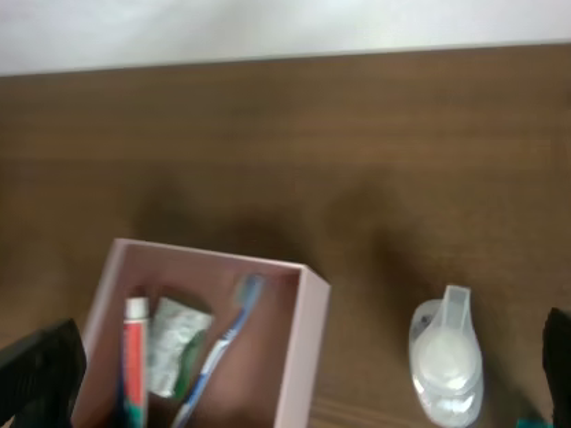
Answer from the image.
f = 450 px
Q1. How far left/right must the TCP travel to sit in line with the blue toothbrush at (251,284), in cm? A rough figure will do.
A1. 5 cm left

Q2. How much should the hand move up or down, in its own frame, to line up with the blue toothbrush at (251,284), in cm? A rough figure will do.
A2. 22 cm down

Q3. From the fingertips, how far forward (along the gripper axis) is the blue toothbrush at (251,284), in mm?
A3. around 300 mm

